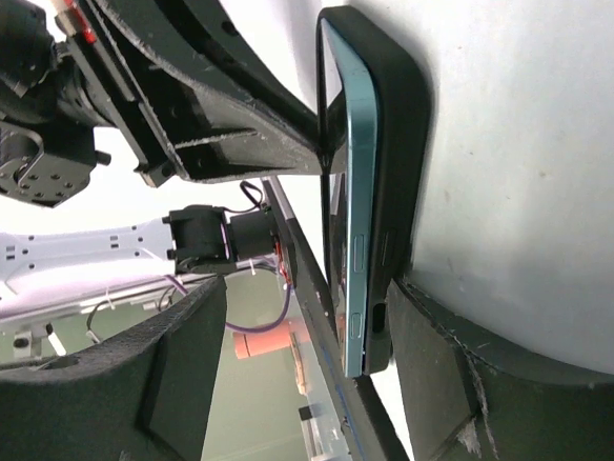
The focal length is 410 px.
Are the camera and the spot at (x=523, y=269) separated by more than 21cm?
no
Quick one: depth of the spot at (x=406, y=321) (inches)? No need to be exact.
The spot at (x=406, y=321) sits about 5in away.
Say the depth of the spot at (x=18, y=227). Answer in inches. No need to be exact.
Roughly 31in.
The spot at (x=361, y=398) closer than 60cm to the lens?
yes
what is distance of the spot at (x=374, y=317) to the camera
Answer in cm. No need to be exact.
16cm or so.
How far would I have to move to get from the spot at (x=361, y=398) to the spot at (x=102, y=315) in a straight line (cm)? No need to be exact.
The distance is about 83cm.
